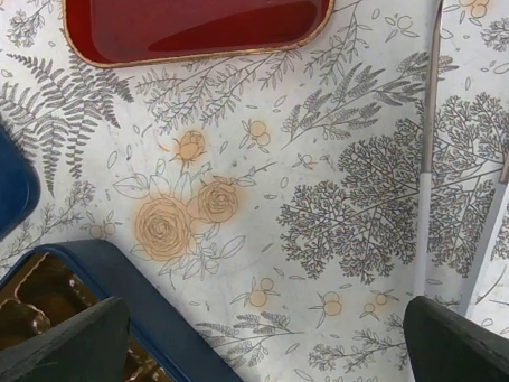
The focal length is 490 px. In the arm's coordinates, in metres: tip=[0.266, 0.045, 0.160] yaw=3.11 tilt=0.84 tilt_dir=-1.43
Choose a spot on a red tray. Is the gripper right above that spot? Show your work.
Red tray: at (143, 18)
Spot straight below the gripper: (315, 264)
Offset right in the image: about -0.110 m
Offset up in the image: about 0.158 m
Image right, in the arm's axes = (cos(yaw), sin(yaw)) = (cos(3.11), sin(3.11)) = (-1.000, 0.032)
Image up, in the arm's axes = (-sin(yaw), cos(yaw)) = (-0.032, -1.000)
Move = offset right * image right + offset up * image up = -0.110 * (-1.000, 0.032) + 0.158 * (-0.032, -1.000) = (0.105, -0.162) m
Goal = tip + move = (0.266, 0.045) + (0.105, -0.162) = (0.371, -0.117) m
Distance to move = sqrt(0.105^2 + (-0.162)^2) = 0.193 m
Lined up (within 0.02 m)? 0.193 >= 0.02, so no
